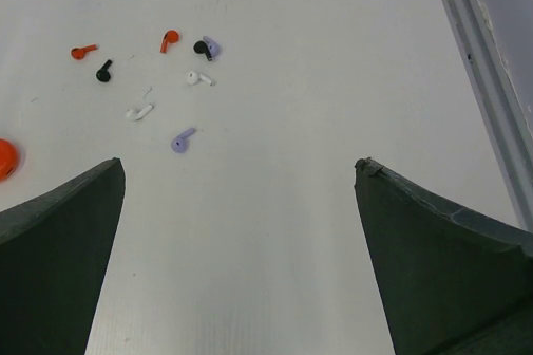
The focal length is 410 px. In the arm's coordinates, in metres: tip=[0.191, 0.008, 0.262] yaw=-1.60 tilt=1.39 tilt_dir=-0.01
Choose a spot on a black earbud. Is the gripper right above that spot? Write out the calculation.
Black earbud: at (103, 76)
Going straight down, the gripper lands at: (262, 275)
Gap right in the picture: about -0.181 m
Gap up in the picture: about 0.222 m
Picture right, in the arm's axes = (cos(yaw), sin(yaw)) = (cos(-1.60), sin(-1.60)) = (-0.029, -1.000)
Picture up, in the arm's axes = (-sin(yaw), cos(yaw)) = (1.000, -0.029)
Move = gap right * picture right + gap up * picture up = -0.181 * (-0.029, -1.000) + 0.222 * (1.000, -0.029) = (0.227, 0.175) m
Target = tip + move = (0.191, 0.008) + (0.227, 0.175) = (0.418, 0.183) m
Distance to move = sqrt(0.227^2 + 0.175^2) = 0.287 m
Lined up (within 0.02 m)? 0.287 >= 0.02, so no
